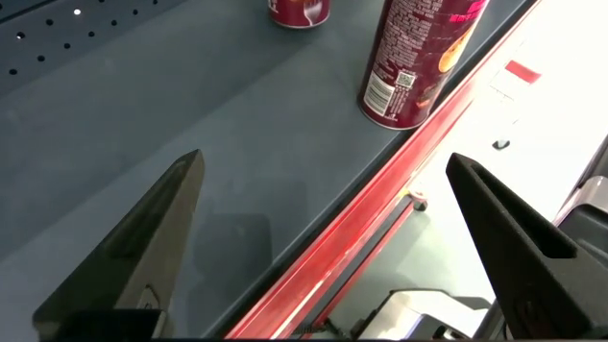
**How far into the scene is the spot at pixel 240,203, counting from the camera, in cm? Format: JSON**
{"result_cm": 23.7}

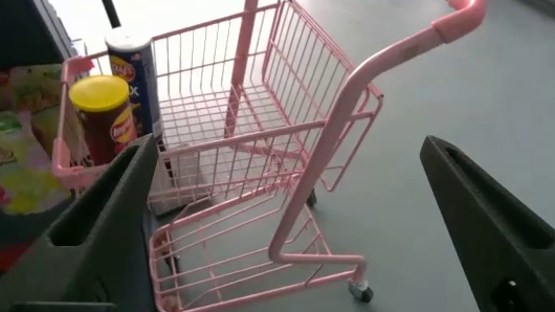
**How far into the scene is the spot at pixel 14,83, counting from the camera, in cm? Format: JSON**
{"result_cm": 63.9}

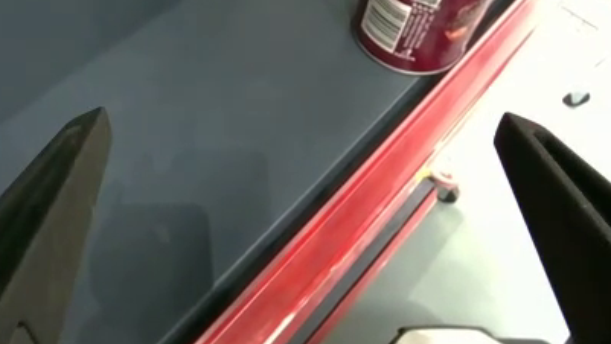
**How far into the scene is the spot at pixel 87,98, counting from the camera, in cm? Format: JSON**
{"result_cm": 25.0}

